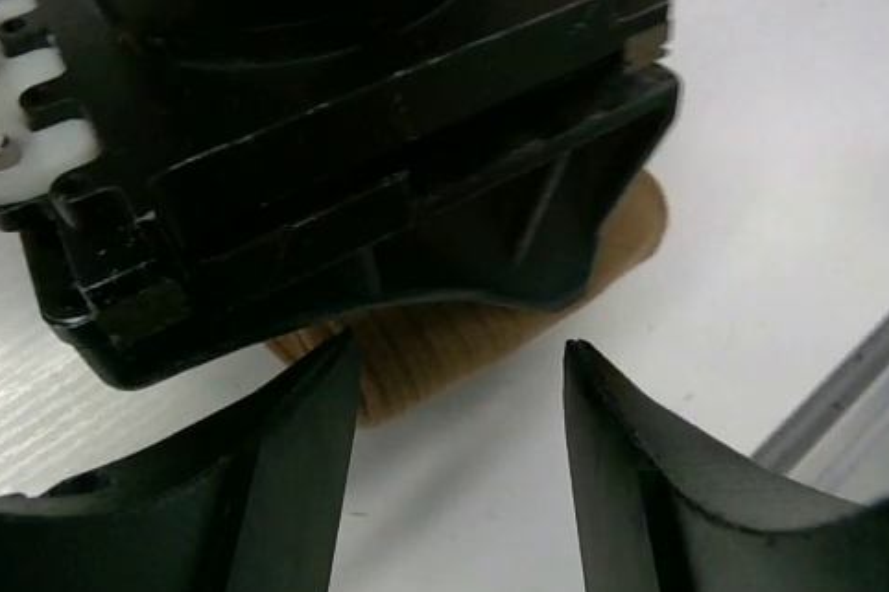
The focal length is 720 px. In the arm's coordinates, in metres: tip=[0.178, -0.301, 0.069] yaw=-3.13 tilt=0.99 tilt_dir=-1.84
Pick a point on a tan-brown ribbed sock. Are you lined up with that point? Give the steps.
Tan-brown ribbed sock: pixel (419, 349)
Where the gripper would land, going straight down: (426, 346)
Error right in the image ≈ -0.001 m
Error up in the image ≈ 0.000 m
Image right, in the arm's axes = (cos(yaw), sin(yaw)) = (cos(-3.13), sin(-3.13)) = (-1.000, -0.012)
Image up, in the arm's axes = (-sin(yaw), cos(yaw)) = (0.012, -1.000)
Move = error right × image right + error up × image up = -0.001 × (-1.000, -0.012) + 0.000 × (0.012, -1.000) = (0.001, 0.000) m
Target = tip + move = (0.178, -0.301) + (0.001, 0.000) = (0.179, -0.301) m
Length of the move = √(0.001² + 0.000²) = 0.001 m
Lined up (within 0.02 m)? 0.001 < 0.02, so yes
